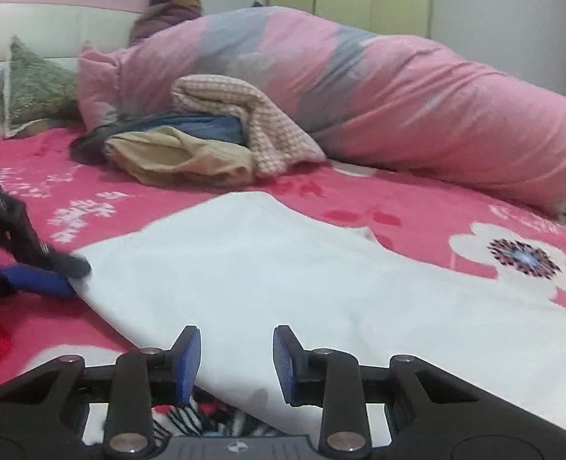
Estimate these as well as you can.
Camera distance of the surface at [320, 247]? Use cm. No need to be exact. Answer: 38 cm
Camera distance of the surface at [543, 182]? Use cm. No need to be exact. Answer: 65 cm
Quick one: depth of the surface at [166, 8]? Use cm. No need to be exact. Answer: 112 cm
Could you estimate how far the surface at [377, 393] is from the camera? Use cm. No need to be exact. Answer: 9 cm
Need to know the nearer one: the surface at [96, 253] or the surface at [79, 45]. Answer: The surface at [96, 253]
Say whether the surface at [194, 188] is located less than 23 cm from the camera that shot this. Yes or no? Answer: No
